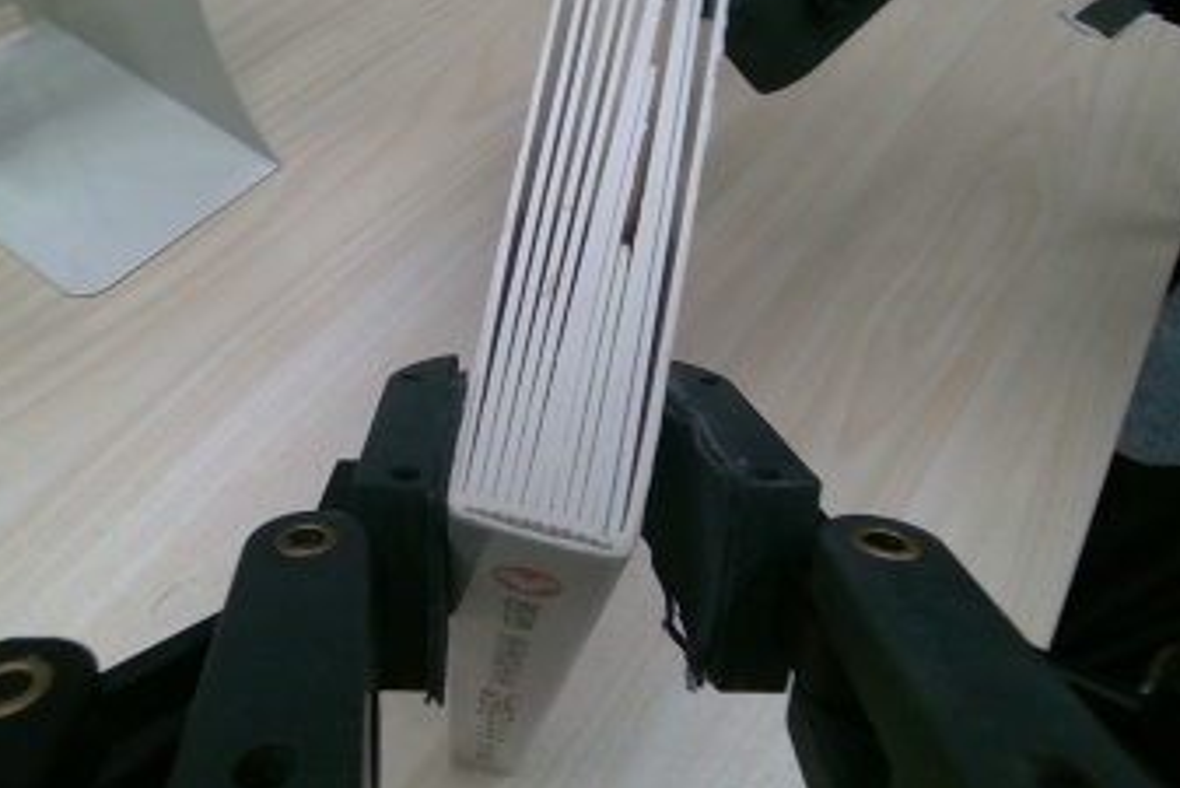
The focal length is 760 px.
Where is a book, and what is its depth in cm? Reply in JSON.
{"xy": [558, 429], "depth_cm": 7.8}
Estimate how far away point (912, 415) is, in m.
0.23
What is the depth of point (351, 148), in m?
0.28
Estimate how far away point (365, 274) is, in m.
0.25
